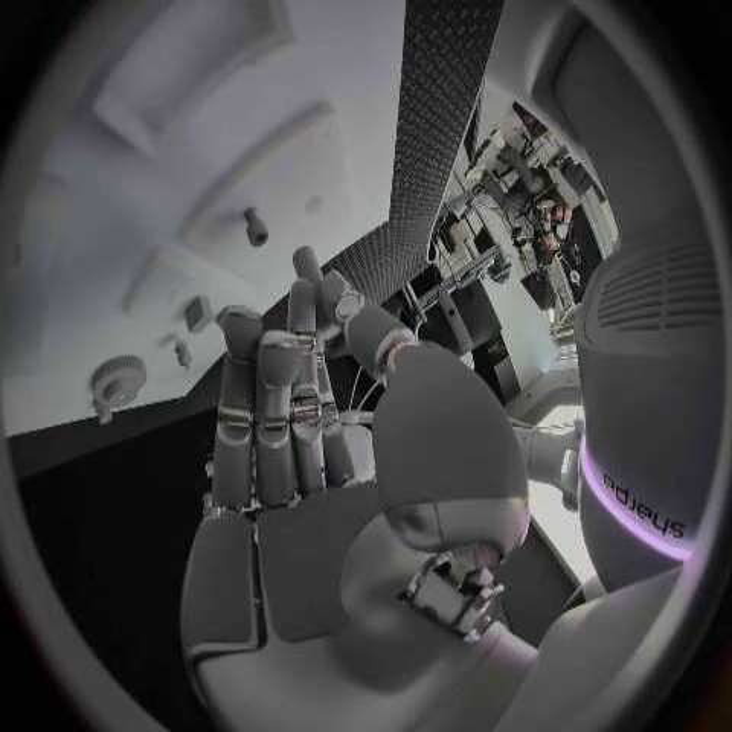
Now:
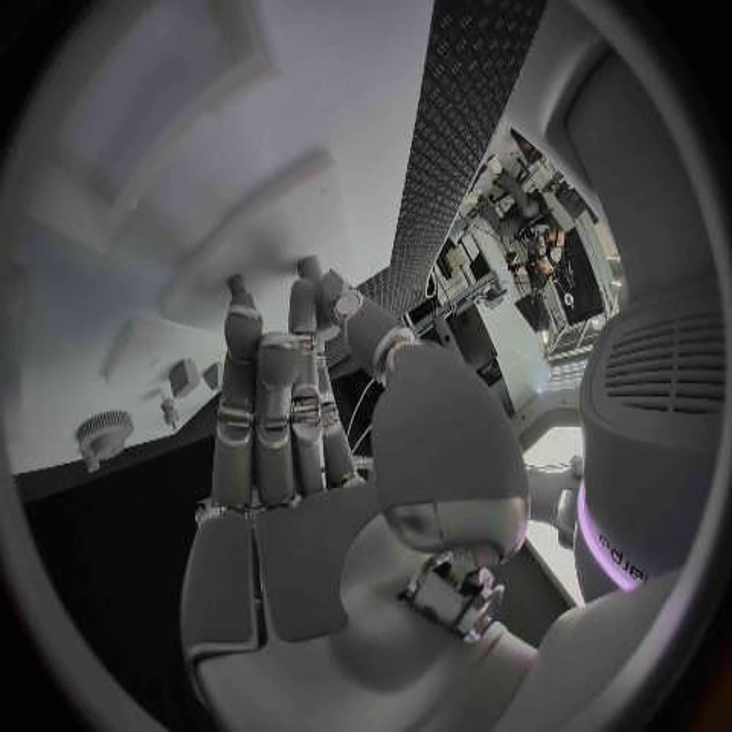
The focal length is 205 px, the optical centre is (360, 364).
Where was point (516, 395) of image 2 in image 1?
[522, 373]
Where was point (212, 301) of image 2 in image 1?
[230, 230]
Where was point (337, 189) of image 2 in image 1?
[338, 137]
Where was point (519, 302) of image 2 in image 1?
[525, 280]
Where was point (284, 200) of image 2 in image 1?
[294, 143]
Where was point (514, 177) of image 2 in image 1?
[518, 152]
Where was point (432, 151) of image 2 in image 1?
[420, 107]
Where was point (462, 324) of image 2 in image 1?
[467, 297]
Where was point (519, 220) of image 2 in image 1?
[524, 195]
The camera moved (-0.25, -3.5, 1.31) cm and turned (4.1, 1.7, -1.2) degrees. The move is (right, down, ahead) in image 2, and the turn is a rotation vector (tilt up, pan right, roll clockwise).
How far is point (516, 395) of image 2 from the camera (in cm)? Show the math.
In image 1: (522, 373)
Lens distortion: too large to triangulate
Estimated depth ≈ 288.4 cm
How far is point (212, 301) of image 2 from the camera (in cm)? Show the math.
In image 1: (230, 230)
Lens distortion: too large to triangulate
Estimated depth ≈ 10.5 cm
